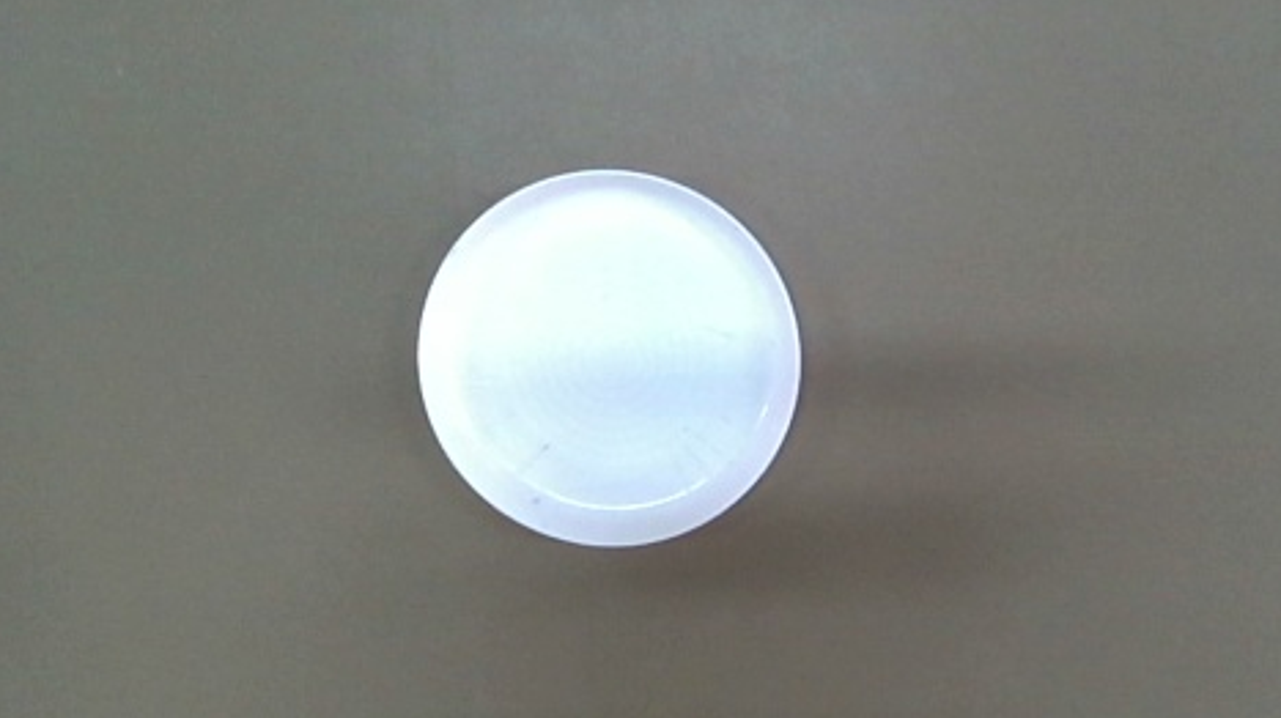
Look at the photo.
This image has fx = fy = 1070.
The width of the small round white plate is eighteen centimetres.
